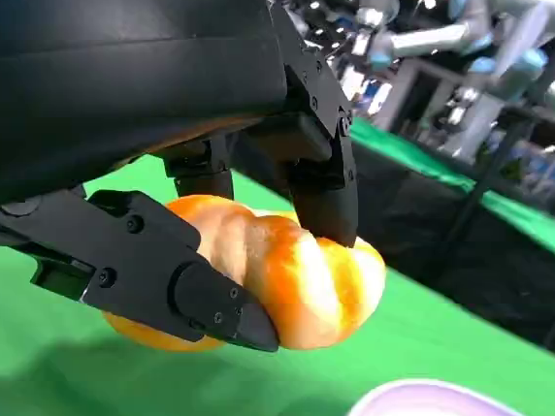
1. How far is point (410,302) from where the picture was taken?
37.0 centimeters.
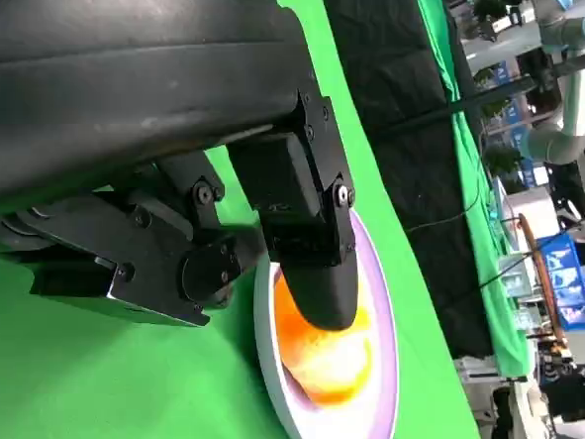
2. How far is point (371,69) from where the picture was taken?
81.9 centimeters.
